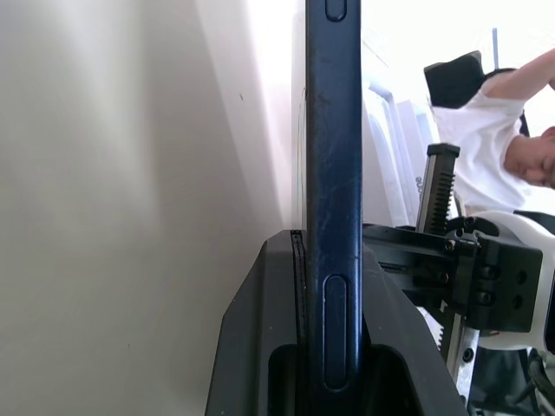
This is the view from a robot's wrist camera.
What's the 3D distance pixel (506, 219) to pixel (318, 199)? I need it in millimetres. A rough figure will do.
129

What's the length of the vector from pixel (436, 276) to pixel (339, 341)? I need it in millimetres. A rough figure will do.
86

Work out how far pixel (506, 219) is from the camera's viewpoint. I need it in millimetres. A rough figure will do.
149

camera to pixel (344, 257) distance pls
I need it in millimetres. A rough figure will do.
59

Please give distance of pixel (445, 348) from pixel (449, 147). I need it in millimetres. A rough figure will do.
90

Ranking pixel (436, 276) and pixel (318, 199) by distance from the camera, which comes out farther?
pixel (436, 276)

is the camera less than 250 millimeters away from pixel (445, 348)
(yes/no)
Yes

